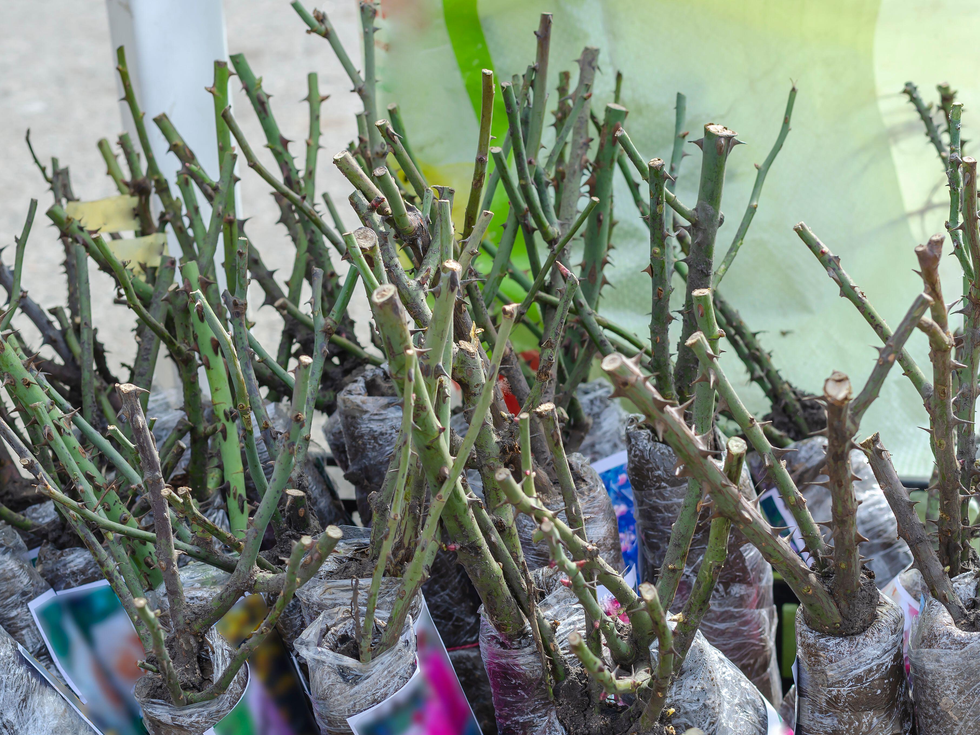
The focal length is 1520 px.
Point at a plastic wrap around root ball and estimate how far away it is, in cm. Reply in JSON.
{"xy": [737, 573], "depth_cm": 107.7}
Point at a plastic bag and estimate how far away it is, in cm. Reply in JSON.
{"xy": [202, 719], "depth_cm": 92.5}
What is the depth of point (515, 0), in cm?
147.0
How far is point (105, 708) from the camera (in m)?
1.01
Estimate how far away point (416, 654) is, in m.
0.93
